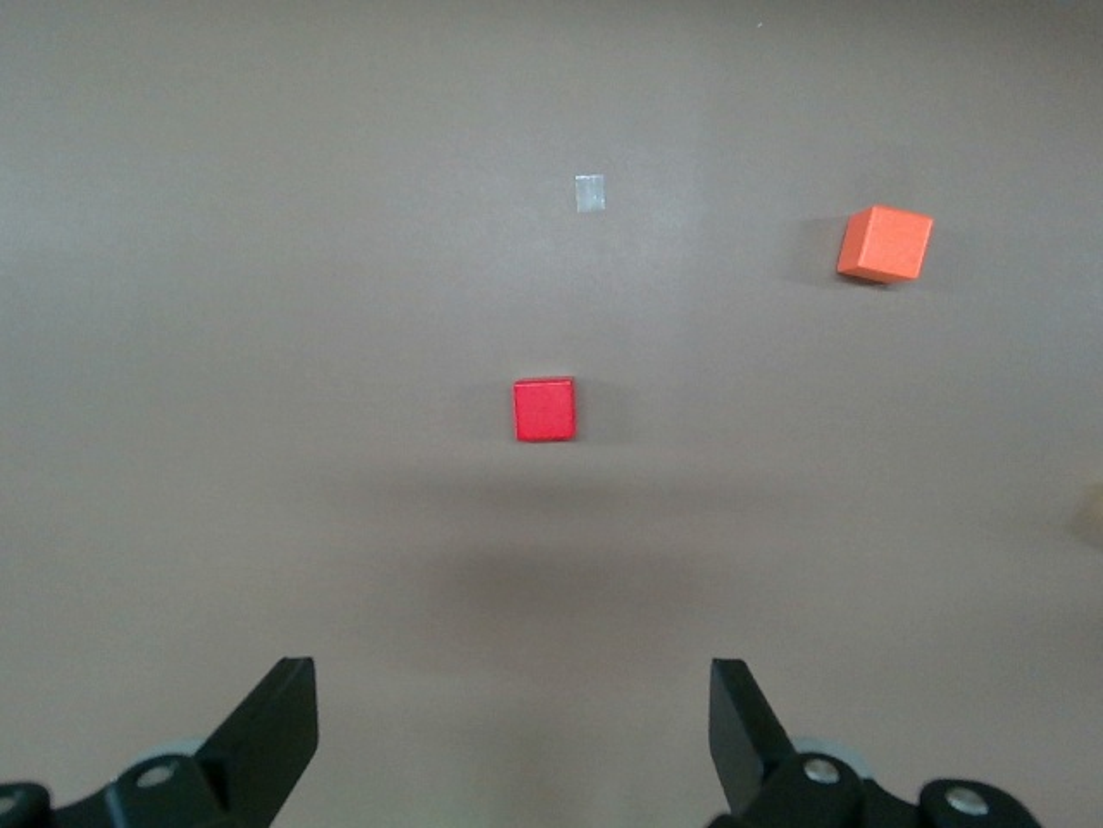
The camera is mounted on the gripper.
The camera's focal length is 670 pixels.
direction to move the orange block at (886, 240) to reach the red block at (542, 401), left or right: left
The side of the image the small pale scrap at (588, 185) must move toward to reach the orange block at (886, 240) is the right.
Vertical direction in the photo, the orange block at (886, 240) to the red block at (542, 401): down.
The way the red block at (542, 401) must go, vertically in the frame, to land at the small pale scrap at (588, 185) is up.
